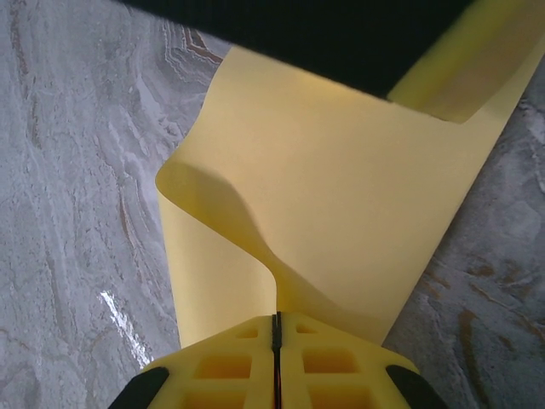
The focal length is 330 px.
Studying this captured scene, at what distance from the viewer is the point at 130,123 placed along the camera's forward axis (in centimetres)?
14.8

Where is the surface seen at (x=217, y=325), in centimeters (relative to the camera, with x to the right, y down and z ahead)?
(-1.9, 4.0, 11.0)

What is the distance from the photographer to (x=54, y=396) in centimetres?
15.1

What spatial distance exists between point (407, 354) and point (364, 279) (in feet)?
0.071

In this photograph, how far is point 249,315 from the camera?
10.6 cm

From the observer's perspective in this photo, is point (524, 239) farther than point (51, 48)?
No

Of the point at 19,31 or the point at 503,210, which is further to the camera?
the point at 19,31

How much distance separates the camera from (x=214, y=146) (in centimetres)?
12.2

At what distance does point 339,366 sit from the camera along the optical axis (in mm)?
70

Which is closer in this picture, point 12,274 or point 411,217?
point 411,217

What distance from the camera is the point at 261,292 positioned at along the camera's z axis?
0.105 m

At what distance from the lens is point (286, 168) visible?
4.24 inches

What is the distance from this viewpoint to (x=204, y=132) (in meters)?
0.125

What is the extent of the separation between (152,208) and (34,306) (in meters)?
0.094

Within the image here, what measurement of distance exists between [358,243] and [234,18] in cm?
7.4

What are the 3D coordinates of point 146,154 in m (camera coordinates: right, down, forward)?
(-0.054, -0.021, 0.141)
